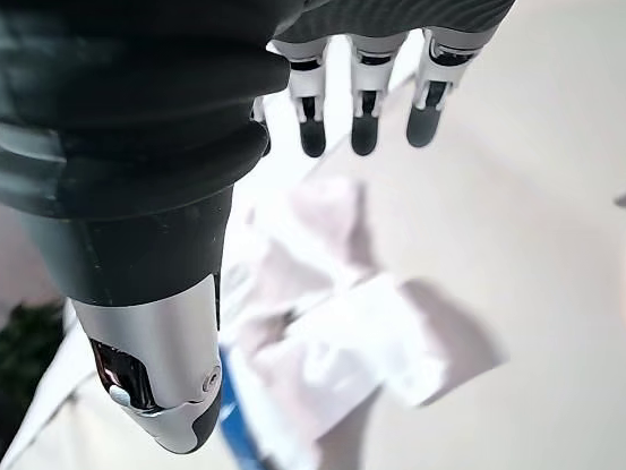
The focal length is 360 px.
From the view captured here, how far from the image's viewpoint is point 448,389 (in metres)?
0.200

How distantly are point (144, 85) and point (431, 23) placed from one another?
92mm

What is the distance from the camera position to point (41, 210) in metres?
0.048

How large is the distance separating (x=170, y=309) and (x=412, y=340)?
0.624ft

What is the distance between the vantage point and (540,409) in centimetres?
17.3

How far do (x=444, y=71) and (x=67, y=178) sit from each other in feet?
0.457

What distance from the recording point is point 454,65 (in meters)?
0.137

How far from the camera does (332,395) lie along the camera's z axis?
232 millimetres

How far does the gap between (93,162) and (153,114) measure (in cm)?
1.0

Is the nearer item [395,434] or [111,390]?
[111,390]

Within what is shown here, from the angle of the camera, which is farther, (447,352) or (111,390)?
(447,352)

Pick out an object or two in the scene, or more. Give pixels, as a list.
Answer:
- white garment [340,325]

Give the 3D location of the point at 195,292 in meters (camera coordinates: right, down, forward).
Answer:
(-0.022, 0.011, 0.065)

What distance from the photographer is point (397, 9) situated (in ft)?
0.317

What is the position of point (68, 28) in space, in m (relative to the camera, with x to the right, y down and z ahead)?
(-0.027, -0.023, 0.039)

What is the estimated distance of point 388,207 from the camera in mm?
305

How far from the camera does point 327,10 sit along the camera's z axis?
0.313 feet
